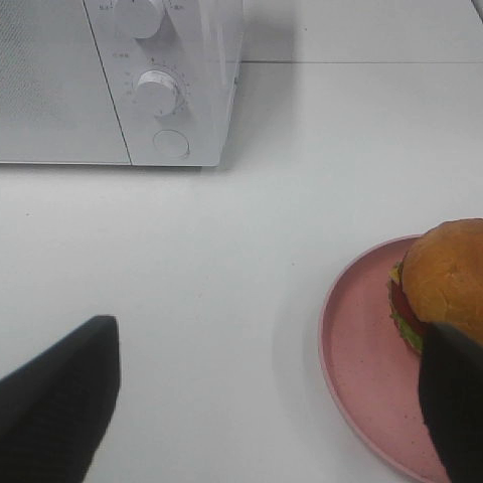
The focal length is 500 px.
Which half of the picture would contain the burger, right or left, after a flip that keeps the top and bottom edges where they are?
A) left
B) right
A) left
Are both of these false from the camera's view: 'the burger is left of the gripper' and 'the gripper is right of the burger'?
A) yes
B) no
A) yes
